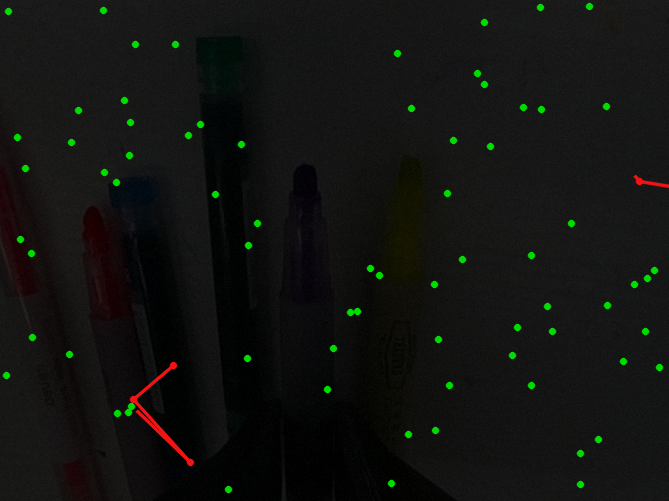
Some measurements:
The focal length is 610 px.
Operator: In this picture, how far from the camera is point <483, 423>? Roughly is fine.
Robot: The scene depth at point <483, 423> is 15 centimetres.
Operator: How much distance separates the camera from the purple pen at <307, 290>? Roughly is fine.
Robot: Looking through the camera, the purple pen at <307, 290> is about 12 centimetres away.
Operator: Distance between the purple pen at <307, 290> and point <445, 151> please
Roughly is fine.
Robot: From the purple pen at <307, 290> to point <445, 151> it is 4 centimetres.
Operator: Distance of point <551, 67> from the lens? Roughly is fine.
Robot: From the viewpoint of this photo, point <551, 67> is 12 centimetres away.
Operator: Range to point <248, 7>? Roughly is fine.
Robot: Looking through the camera, point <248, 7> is about 13 centimetres away.
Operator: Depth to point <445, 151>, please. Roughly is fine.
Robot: From the look of it, point <445, 151> is 13 centimetres from the camera.
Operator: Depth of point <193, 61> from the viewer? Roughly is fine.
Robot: The range from the camera to point <193, 61> is 13 centimetres.
